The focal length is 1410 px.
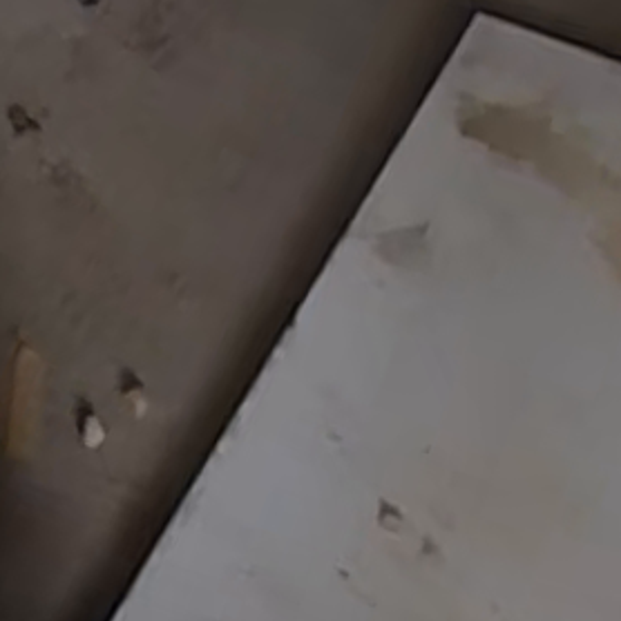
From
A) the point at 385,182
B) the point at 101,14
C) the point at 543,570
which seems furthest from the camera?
the point at 101,14

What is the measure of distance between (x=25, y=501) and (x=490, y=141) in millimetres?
295

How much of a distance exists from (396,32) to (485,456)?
0.283 meters

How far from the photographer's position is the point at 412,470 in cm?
64.0

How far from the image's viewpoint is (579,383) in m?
0.661

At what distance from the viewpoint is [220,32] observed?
2.639ft

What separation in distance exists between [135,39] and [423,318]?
24.6cm

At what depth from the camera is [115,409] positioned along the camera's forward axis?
66.9 centimetres

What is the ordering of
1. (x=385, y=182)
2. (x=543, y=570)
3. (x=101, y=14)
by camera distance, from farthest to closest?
1. (x=101, y=14)
2. (x=385, y=182)
3. (x=543, y=570)

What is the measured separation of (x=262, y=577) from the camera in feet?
2.017

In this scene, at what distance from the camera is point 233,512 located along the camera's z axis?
2.078 ft

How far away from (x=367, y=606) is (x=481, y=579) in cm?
5.1

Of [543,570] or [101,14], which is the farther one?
[101,14]

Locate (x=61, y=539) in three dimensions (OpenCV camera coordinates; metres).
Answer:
(-0.115, 0.106, 0.645)

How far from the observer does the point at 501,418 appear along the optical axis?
0.652 meters

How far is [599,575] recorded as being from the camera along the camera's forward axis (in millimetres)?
616

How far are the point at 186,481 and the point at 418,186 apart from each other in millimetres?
190

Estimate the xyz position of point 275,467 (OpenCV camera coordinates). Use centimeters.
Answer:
(-1.6, 7.2, 64.3)

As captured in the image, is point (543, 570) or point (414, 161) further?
point (414, 161)

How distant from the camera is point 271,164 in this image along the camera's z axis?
0.745m

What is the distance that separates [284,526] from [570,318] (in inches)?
6.84

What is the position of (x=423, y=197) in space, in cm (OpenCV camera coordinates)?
(5.6, -5.6, 70.6)

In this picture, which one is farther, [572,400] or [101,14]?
[101,14]
